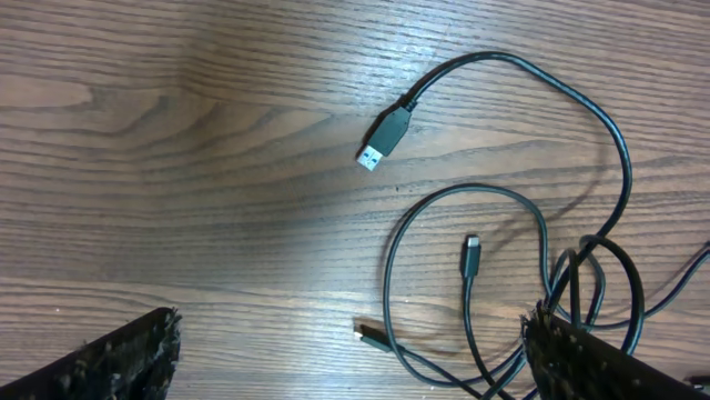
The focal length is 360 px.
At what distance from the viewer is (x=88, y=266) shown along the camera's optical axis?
0.224 metres

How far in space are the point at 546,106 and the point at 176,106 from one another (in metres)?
0.217

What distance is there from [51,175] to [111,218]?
39 millimetres

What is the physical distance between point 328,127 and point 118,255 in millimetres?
154

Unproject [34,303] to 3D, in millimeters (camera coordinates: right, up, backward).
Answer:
(-206, -66, -229)

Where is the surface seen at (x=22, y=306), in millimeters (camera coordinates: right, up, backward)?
(-213, -67, -229)

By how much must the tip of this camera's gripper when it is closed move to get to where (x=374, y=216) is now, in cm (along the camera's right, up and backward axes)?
(1.3, 2.4, -13.7)

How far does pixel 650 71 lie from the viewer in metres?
0.219

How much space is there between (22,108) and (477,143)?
0.842 feet

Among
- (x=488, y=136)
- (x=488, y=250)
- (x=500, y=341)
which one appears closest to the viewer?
(x=488, y=136)

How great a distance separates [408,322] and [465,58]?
18.1 cm

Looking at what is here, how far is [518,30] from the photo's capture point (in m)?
0.204

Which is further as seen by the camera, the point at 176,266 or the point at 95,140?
the point at 176,266

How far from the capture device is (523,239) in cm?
24.9

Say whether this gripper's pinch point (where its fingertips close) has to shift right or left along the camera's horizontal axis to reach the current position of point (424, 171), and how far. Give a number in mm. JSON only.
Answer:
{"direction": "right", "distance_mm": 44}

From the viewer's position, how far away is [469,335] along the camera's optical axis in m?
0.262

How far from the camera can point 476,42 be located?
0.203 m

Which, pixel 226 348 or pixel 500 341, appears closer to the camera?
pixel 226 348

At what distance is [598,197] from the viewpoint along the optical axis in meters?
0.244

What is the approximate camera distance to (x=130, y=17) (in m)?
0.183

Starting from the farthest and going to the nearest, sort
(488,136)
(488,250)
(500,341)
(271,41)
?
1. (500,341)
2. (488,250)
3. (488,136)
4. (271,41)

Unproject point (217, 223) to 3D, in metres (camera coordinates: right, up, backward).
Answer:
(-0.086, -0.014, -0.224)

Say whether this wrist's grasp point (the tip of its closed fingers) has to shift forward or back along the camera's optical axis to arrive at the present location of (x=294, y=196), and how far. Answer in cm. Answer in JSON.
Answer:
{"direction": "forward", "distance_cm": 12.8}

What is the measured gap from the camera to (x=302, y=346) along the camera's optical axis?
26.0 centimetres

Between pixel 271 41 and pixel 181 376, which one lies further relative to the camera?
pixel 181 376

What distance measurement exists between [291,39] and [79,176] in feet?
0.476

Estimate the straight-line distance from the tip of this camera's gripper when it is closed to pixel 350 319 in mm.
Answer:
169
